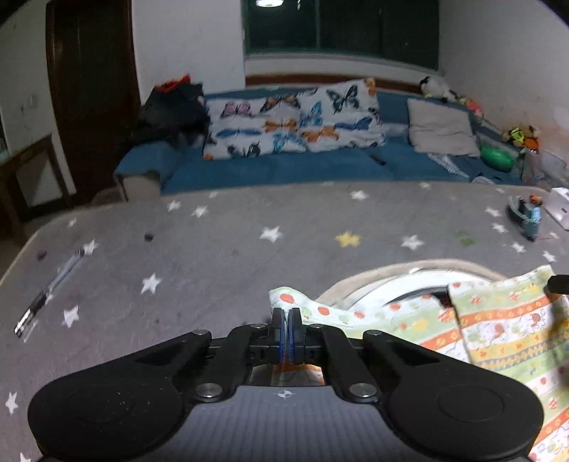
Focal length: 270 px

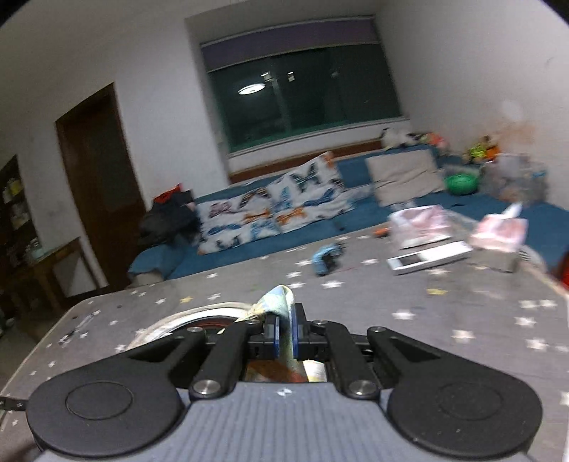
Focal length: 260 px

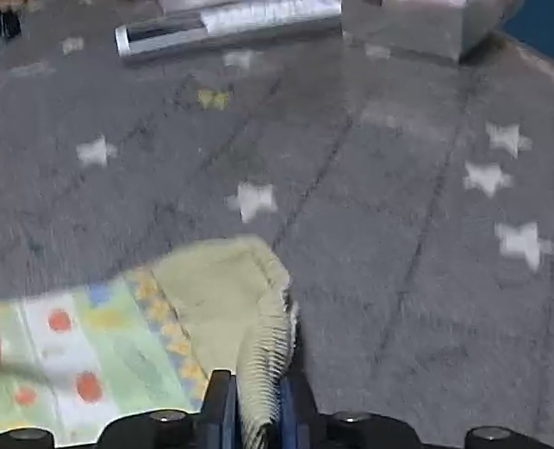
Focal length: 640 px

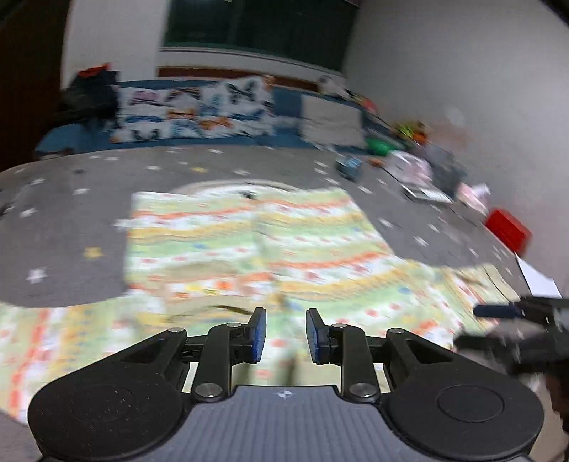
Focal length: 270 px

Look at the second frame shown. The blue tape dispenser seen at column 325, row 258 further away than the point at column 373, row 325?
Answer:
Yep
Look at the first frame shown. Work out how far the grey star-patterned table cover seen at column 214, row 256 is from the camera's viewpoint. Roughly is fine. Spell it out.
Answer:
Twenty-six centimetres
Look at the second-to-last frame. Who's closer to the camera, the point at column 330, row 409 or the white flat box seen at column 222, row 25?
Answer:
The point at column 330, row 409
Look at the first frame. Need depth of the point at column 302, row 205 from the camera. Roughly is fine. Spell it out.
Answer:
Thirty-four centimetres
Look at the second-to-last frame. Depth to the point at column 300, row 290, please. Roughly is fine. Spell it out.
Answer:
Twenty-two centimetres
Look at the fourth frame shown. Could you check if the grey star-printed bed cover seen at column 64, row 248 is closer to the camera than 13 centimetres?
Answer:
Nope
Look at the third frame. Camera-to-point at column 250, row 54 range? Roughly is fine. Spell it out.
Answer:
Forty centimetres
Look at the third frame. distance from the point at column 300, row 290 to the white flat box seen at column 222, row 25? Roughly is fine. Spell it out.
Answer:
Twenty-five centimetres
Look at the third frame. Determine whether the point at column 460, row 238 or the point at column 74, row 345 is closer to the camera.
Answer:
The point at column 74, row 345
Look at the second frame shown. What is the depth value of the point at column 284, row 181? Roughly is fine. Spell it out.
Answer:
One hundred ninety-four centimetres
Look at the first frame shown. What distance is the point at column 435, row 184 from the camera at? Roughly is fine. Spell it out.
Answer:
Thirty-nine centimetres
